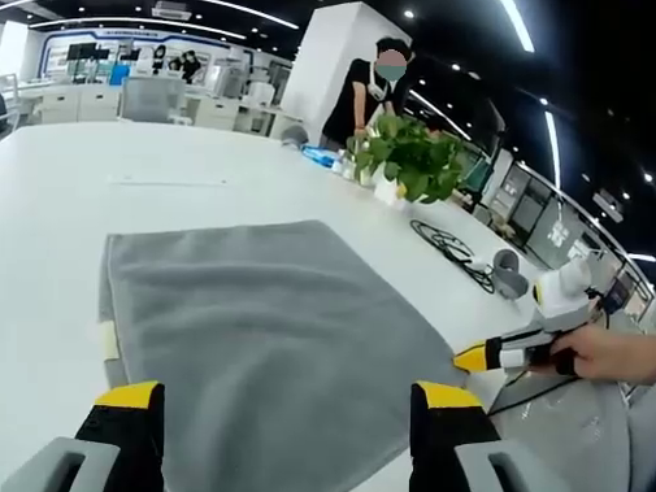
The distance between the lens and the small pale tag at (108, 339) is seventeen centimetres.
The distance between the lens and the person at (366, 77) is one hundred sixty-two centimetres.
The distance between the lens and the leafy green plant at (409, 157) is seventy-seven centimetres.
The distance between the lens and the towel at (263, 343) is twenty-four centimetres.
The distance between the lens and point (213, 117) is two hundred fifty-two centimetres.
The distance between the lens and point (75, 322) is sixteen centimetres.
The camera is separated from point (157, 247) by twenty-nine centimetres.
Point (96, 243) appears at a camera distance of twenty-five centimetres.
